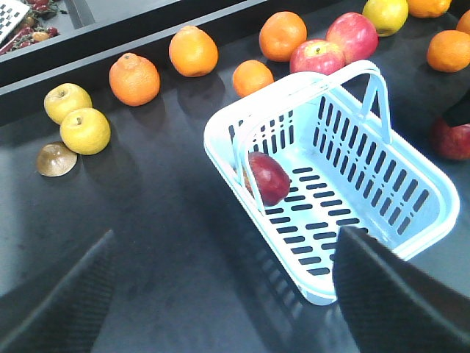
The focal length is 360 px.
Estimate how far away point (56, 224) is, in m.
0.592
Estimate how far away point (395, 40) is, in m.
0.738
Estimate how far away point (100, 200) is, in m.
0.609
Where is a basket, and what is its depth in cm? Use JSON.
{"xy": [356, 176], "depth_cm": 52.3}
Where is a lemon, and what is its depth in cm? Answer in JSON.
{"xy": [387, 15], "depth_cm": 69.0}
